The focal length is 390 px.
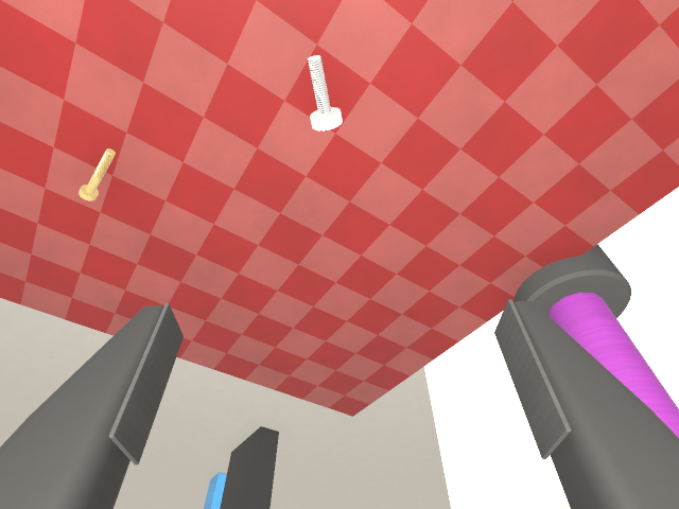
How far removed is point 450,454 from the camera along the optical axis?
546 millimetres

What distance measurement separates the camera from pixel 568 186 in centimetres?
28.0

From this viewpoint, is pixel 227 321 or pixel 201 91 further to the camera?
pixel 227 321

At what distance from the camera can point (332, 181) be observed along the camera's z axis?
0.912 ft

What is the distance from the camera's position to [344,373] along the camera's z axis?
0.44 m

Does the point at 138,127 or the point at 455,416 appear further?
the point at 455,416

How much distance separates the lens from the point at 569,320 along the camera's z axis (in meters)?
0.31

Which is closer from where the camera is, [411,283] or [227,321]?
[411,283]

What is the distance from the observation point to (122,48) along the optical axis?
0.22m

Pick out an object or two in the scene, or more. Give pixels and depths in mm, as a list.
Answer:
- bolt [325, 112]: 233 mm

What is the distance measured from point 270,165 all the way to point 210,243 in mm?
89

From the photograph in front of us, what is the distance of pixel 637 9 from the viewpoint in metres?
0.21

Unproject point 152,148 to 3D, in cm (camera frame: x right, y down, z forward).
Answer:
(-12.6, -7.1, 26.2)

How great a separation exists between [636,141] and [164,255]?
13.98 inches

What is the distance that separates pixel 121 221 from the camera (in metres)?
0.30

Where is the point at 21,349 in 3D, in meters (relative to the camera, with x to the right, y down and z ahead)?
(-1.576, 0.471, 1.932)

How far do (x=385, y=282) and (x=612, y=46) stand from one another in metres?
0.22

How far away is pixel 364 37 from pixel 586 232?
8.93 inches
